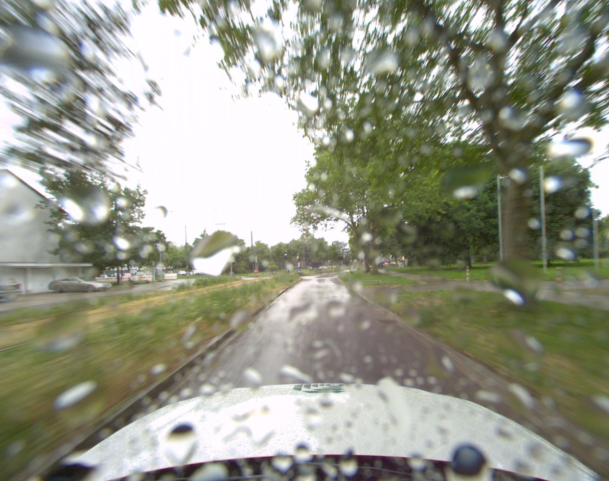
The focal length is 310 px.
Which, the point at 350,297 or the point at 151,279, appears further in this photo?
the point at 151,279

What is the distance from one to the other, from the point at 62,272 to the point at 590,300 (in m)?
38.0

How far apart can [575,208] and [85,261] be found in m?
46.9

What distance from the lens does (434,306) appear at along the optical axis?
31.1 feet

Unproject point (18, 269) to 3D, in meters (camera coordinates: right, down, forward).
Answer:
(-23.26, 2.42, 26.01)

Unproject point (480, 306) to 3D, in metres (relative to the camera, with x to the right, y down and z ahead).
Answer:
(4.82, 1.79, 8.24)

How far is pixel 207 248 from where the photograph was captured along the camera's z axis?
2546 inches

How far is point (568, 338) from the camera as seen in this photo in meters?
4.94

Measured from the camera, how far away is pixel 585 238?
1025 inches

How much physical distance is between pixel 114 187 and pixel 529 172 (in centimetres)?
846

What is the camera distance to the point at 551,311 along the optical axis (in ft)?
22.8

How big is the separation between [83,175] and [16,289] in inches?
871

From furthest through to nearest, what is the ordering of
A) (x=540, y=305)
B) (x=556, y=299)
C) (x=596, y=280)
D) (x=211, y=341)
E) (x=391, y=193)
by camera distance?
1. (x=596, y=280)
2. (x=391, y=193)
3. (x=556, y=299)
4. (x=540, y=305)
5. (x=211, y=341)

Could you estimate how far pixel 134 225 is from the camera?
1662 inches

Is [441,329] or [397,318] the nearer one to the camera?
[441,329]

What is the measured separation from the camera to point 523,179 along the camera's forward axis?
699 centimetres

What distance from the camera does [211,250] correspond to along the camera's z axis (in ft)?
212

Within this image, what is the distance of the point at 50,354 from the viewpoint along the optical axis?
4852mm

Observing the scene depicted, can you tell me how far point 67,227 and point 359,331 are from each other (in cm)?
3988

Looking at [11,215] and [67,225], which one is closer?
[11,215]

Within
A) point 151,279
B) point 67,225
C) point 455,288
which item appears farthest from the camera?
point 151,279

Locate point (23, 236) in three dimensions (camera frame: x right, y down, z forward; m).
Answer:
(-28.59, -0.27, 32.82)

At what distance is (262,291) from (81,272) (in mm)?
28246
